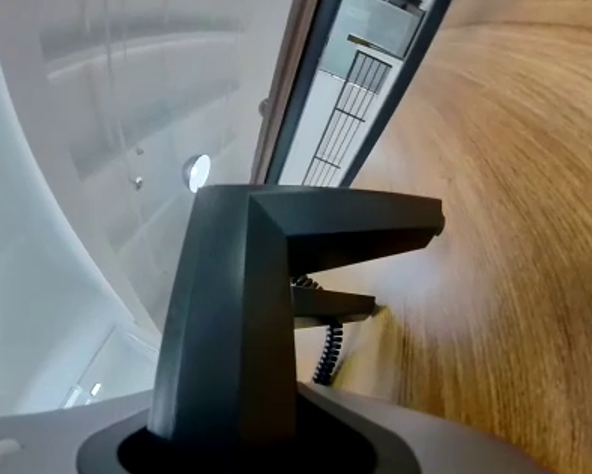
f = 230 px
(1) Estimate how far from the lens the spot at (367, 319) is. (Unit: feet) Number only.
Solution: 0.6
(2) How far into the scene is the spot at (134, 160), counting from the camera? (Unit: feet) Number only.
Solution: 9.0
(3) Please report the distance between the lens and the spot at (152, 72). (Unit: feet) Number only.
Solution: 8.7
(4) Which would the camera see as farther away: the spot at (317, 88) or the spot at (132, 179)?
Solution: spot at (317, 88)
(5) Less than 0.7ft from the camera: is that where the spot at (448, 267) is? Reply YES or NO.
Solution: YES
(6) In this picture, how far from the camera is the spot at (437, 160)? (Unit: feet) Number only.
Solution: 0.6
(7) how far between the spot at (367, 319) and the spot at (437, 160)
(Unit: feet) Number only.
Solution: 0.5
